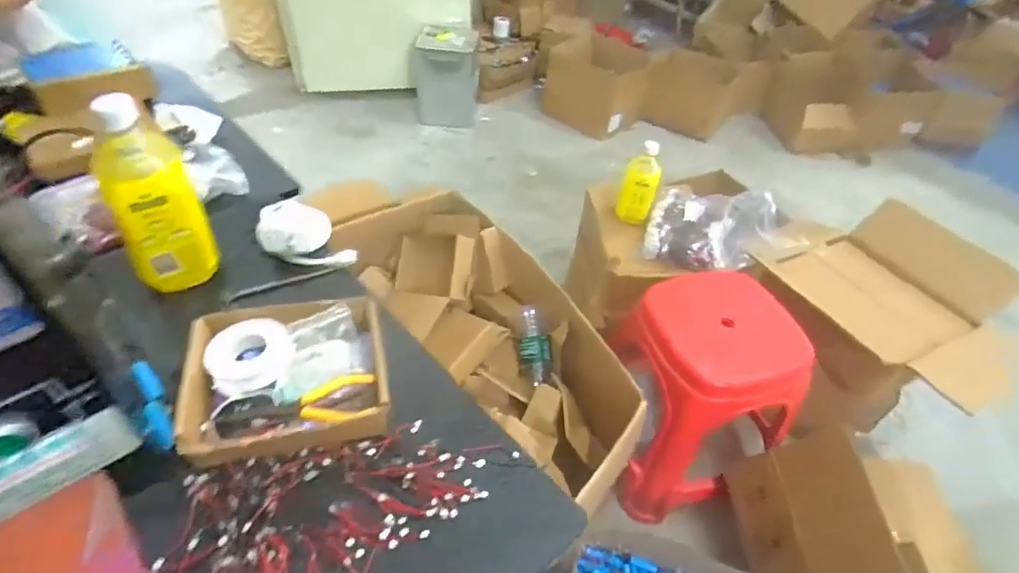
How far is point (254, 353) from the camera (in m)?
0.509
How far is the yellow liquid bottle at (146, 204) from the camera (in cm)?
54.5
